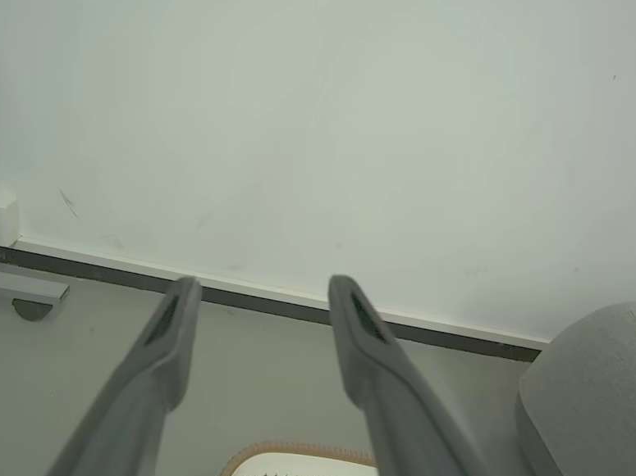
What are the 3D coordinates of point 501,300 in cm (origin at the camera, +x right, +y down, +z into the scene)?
(38.6, 13.4, 90.8)

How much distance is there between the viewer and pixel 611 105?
72.0 cm

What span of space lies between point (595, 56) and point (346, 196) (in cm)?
43.2

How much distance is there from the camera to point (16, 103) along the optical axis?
61.9 cm

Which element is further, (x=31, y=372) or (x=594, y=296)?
(x=594, y=296)

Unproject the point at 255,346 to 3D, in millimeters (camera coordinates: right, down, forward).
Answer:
(-123, 216, 779)

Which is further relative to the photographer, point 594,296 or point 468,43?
point 594,296

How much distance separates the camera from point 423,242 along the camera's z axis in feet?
2.698

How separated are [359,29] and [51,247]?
0.701 m

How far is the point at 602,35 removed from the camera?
2.189ft

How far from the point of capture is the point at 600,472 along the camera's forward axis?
0.548 m

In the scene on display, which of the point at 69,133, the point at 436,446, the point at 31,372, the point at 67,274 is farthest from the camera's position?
the point at 67,274

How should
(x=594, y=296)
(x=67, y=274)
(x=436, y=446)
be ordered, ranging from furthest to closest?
(x=594, y=296)
(x=67, y=274)
(x=436, y=446)

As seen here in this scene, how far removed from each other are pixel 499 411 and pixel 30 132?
3.383 feet

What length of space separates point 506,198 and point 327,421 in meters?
0.515

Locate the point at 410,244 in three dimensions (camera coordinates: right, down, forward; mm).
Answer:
(179, 14, 822)

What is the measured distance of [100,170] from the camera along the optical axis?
69.0 centimetres

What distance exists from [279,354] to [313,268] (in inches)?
7.39

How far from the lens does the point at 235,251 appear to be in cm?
79.7

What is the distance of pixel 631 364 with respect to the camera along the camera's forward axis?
564mm

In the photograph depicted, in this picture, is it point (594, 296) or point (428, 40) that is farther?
point (594, 296)

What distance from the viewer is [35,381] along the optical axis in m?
0.563

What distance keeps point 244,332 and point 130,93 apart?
49.4 centimetres
